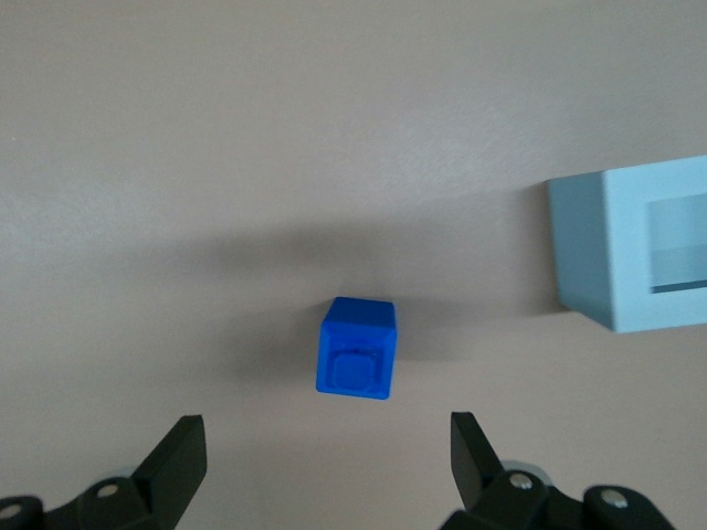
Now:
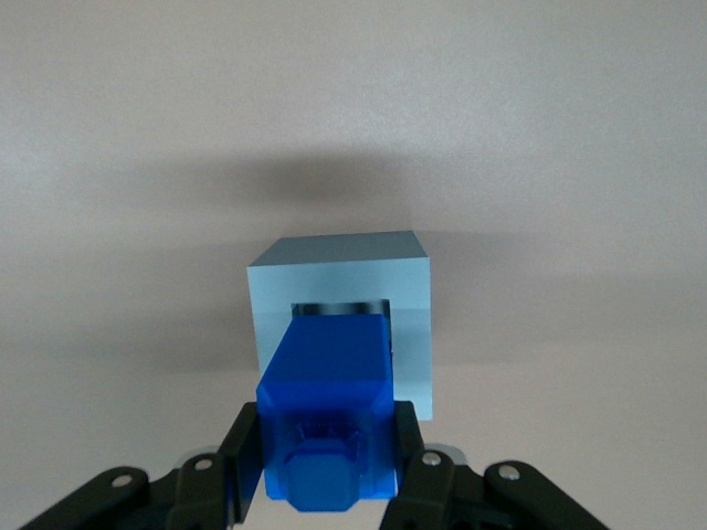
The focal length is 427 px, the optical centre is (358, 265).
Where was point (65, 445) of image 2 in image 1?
[322, 413]
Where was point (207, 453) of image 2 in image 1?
on the gripper
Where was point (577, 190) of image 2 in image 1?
out of view
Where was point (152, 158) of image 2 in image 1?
[426, 113]
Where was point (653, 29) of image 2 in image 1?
out of view
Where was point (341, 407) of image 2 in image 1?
moved
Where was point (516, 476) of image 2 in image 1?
on the gripper
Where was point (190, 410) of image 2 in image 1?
[452, 364]
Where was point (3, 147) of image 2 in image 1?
[286, 117]
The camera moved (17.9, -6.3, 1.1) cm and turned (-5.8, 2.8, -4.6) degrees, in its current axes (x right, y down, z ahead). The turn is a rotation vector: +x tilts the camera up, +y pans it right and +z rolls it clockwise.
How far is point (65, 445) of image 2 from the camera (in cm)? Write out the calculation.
Same point in image 1: (322, 413)
Lens distortion: small
Without the rotation = (322, 413) rotated by (5.8, -2.8, 4.6) degrees = (292, 363)
Parallax in x = 292 − 65 = 227 px
Pixels from centre = 292 − 358 = -66 px
Depth = (focal length × move right − pixels from centre × move ahead) ÷ parallax = (427 × 17.9 − (-66) × 1.1) ÷ 227 = (7643.3 − (-72.6)) ÷ 227 = 7715.9 ÷ 227 = 34.0 cm
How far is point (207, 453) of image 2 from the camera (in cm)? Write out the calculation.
Same point in image 1: it moves with the camera, so can't triangulate
Depth by eye ≈ 11.2 cm
